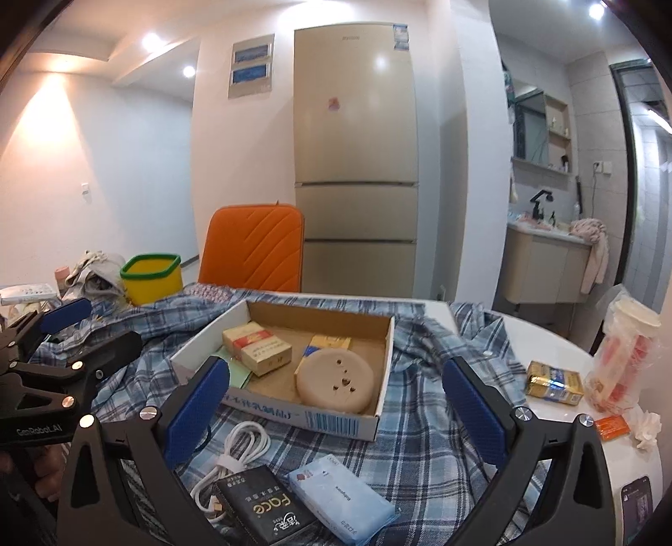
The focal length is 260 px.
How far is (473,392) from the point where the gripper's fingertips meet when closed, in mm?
71

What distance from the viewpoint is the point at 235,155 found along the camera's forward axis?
4.814ft

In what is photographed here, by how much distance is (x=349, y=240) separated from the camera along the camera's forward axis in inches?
42.85

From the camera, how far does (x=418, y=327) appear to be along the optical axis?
0.368 meters

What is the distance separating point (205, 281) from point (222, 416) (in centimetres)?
57.3

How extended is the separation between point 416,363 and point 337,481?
0.613 feet

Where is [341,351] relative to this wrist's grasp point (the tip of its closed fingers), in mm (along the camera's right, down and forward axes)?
(5, 40, 152)

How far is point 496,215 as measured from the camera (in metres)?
1.033

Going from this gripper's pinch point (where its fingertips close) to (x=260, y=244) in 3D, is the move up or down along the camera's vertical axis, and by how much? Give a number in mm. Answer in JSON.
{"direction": "up", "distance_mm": 133}

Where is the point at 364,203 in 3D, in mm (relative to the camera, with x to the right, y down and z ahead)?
(117, -330, 1024)

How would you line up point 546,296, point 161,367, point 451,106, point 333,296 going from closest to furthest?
point 161,367 → point 333,296 → point 451,106 → point 546,296

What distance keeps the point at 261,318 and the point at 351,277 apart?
76.5cm

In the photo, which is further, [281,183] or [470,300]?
[281,183]

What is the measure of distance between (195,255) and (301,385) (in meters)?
3.726

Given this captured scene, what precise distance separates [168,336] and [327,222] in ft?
2.751

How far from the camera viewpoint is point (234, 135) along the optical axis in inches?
55.73

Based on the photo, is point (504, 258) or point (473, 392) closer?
point (473, 392)

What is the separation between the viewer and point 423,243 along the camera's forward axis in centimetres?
159.5

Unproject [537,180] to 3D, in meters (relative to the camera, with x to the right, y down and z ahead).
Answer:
(1.390, -0.707, 1.263)

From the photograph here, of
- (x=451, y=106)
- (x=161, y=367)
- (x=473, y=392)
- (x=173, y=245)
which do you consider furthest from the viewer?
(x=173, y=245)

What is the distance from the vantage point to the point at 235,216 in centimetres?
65.8

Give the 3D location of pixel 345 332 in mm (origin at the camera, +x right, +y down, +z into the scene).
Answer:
(14, 72, 377)

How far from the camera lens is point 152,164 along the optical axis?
2220 millimetres

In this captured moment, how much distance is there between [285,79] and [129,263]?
149.8 cm

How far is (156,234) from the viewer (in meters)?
2.514

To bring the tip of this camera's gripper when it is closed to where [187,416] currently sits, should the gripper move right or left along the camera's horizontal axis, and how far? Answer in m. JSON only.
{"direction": "left", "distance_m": 0.051}
